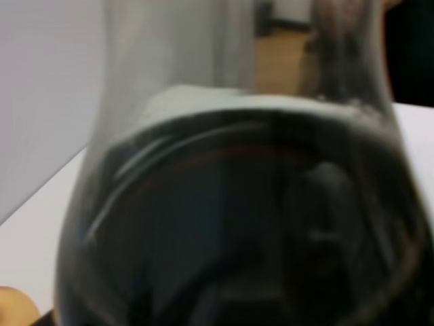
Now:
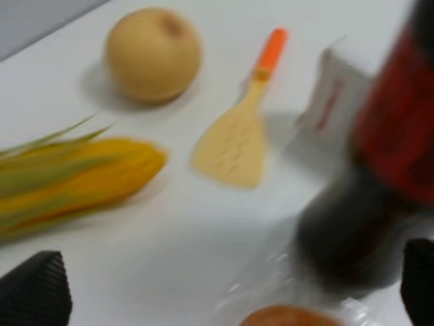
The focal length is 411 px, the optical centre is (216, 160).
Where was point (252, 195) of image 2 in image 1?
out of view
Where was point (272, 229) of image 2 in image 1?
out of view
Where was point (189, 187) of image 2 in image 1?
out of view
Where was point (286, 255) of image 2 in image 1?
out of view
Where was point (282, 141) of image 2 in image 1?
out of view
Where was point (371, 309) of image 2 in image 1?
out of view
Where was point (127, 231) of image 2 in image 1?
out of view
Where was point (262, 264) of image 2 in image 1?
out of view
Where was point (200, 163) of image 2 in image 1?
out of view
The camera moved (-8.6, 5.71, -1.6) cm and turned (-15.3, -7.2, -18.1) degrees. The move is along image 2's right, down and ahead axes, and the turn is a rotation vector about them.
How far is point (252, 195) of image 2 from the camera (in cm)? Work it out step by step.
In image 1: out of view, so can't triangulate
Depth by eye ~ 26.4 cm
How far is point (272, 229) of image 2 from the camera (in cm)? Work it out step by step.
In image 1: out of view, so can't triangulate
Depth by eye ~ 25.0 cm
